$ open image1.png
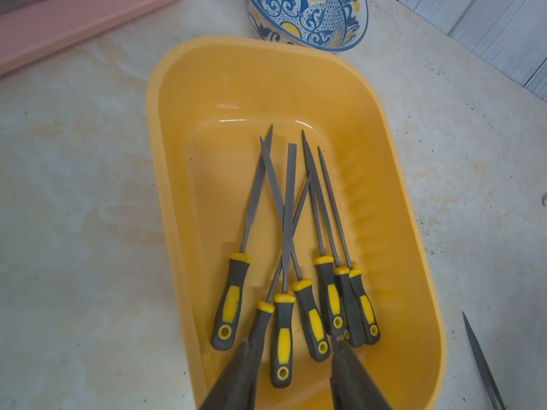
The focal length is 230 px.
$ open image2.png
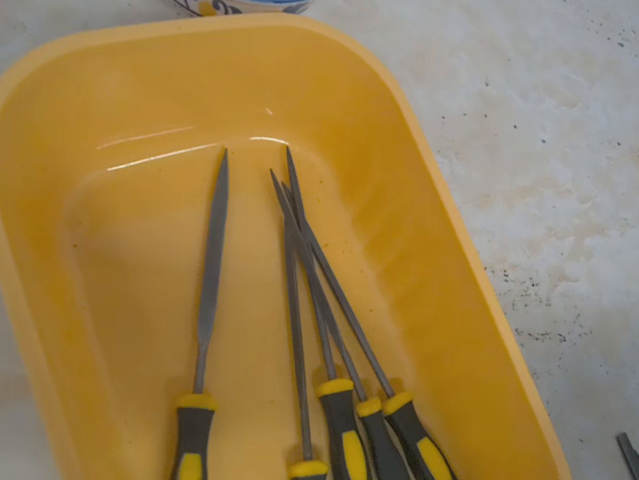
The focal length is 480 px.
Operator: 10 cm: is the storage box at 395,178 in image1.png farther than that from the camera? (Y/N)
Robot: Y
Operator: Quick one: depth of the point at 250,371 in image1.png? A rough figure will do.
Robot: 8 cm
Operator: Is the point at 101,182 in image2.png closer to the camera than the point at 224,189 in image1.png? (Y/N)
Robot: N
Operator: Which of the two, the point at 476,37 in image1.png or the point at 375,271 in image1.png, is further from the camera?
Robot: The point at 476,37 in image1.png
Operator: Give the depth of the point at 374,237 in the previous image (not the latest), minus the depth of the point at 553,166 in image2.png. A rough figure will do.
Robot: -14 cm
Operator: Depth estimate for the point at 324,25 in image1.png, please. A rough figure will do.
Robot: 24 cm
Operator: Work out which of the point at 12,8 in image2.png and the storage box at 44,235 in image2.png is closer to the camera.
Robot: The storage box at 44,235 in image2.png
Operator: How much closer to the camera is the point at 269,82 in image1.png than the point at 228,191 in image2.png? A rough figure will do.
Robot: 6 cm
